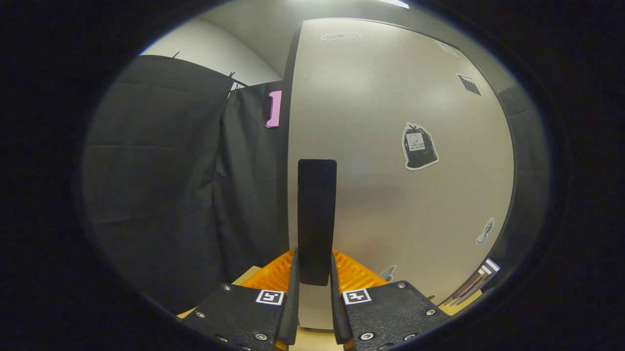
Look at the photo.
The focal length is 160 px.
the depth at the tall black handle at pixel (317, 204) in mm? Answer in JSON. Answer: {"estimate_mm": 118}
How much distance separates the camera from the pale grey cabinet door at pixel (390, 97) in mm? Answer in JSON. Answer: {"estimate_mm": 133}
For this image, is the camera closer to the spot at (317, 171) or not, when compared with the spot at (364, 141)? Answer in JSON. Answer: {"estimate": true}
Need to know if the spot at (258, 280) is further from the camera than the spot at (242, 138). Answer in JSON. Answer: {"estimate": false}
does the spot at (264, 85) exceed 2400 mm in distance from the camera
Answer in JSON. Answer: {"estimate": false}
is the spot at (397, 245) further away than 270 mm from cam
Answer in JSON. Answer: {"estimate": false}
